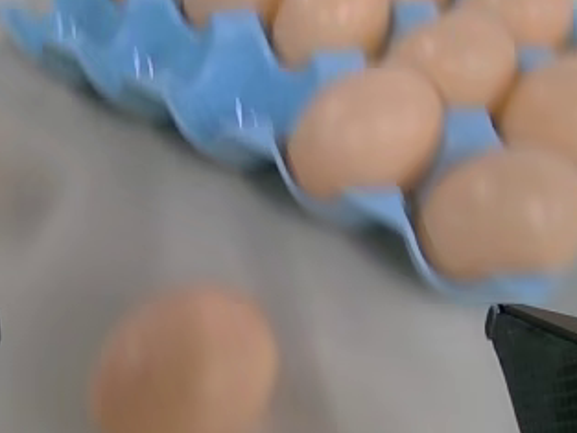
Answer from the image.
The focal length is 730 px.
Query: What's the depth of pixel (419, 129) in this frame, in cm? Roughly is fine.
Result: approximately 23 centimeters
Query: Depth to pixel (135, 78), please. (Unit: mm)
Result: approximately 262 millimeters
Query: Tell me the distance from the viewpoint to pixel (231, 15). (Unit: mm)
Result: approximately 283 millimeters
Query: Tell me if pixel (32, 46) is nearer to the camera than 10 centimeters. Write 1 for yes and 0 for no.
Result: 0
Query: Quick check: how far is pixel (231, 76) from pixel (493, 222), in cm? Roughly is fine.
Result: approximately 12 centimeters
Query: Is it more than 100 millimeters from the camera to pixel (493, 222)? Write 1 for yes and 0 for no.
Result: 1
